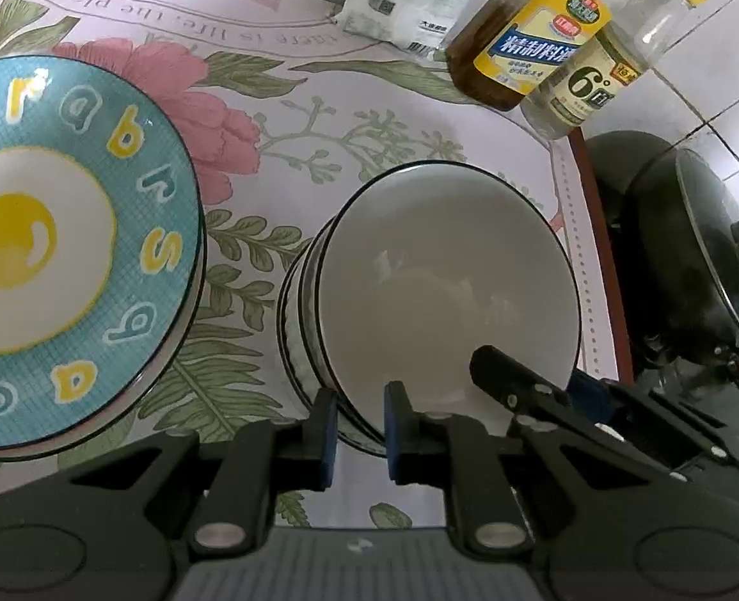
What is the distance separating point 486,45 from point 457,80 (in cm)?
4.8

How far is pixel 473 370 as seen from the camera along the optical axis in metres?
0.197

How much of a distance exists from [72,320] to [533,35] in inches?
15.82

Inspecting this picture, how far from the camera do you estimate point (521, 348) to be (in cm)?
19.6

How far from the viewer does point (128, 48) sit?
26.9cm

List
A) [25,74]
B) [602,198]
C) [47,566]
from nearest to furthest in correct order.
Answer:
[47,566] → [25,74] → [602,198]

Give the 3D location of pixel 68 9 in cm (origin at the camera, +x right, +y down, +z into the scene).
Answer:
(-22.4, -21.6, 25.5)

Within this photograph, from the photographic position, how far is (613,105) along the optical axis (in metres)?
0.492

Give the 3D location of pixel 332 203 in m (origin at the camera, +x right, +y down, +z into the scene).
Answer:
(-0.024, -0.063, 0.307)

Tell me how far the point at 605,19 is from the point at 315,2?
263 mm

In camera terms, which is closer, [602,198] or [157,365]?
[157,365]

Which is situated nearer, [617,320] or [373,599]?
[373,599]

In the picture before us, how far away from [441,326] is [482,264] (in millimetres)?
31

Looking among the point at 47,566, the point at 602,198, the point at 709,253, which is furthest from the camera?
the point at 602,198

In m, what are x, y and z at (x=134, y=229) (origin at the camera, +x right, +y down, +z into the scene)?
(-0.114, -0.034, 0.211)

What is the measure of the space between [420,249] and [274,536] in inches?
5.78

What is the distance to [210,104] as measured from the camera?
28.6cm

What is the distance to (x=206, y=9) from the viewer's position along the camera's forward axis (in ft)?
1.030

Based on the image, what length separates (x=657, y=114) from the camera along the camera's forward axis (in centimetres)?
49.3

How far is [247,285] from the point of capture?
0.260 m

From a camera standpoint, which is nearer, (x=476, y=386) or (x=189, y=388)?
(x=476, y=386)

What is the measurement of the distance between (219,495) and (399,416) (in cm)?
5.1

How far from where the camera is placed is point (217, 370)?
0.237m
